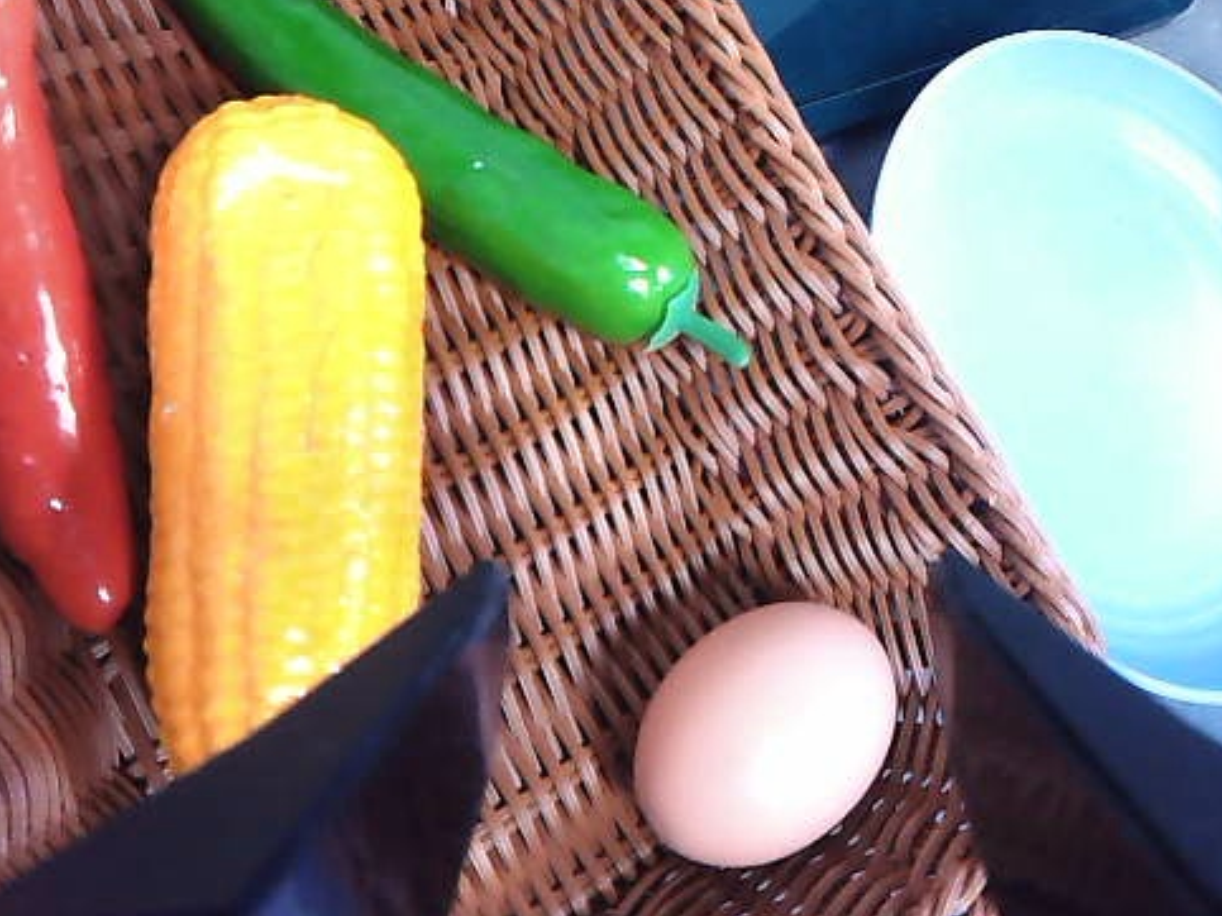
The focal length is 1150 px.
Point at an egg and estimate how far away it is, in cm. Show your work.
Pixel: (767, 727)
Edge pixels: (660, 838), (868, 630)
Apparent span = sqrt((868 - 660)^2 + (838 - 630)^2) = 294 px
True span: about 5.7 cm
Distance from the camera = focal length * true span / apparent span = 1150 * 5.7 / 294 = 22.3 cm
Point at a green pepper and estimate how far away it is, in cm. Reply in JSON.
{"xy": [593, 254], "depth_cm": 24.2}
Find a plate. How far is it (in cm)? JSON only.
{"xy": [1089, 223], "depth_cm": 37.8}
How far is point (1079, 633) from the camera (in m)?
0.24
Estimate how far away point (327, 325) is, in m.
0.20
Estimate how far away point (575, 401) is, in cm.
26.6
